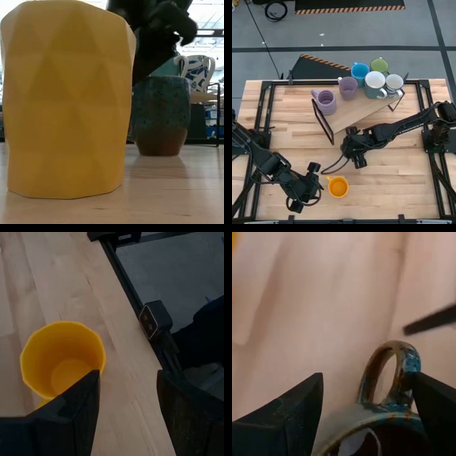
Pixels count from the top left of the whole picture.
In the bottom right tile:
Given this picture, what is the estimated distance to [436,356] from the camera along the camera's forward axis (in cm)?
22.1

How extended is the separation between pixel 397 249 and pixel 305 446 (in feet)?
0.760

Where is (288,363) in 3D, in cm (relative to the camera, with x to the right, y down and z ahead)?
(-5.4, 1.9, 20.0)

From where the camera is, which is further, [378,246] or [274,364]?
[378,246]

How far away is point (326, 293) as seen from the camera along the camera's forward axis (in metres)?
0.216

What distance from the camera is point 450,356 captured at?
224 millimetres

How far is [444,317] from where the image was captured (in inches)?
5.88

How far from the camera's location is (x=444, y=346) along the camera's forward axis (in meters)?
0.225

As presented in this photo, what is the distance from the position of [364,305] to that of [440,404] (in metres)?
0.157

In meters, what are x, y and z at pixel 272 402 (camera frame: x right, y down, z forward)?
(-0.025, 0.021, 0.071)

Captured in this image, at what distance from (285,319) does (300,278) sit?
1.86 inches

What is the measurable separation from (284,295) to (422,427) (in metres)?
0.174

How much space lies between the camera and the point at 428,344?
0.222 metres

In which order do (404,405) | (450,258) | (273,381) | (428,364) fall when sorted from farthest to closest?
1. (450,258)
2. (428,364)
3. (273,381)
4. (404,405)

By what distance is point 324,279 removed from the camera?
218mm

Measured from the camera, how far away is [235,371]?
0.192 metres

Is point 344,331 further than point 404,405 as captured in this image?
Yes

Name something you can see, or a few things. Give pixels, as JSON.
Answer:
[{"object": "handle", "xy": [390, 376]}]
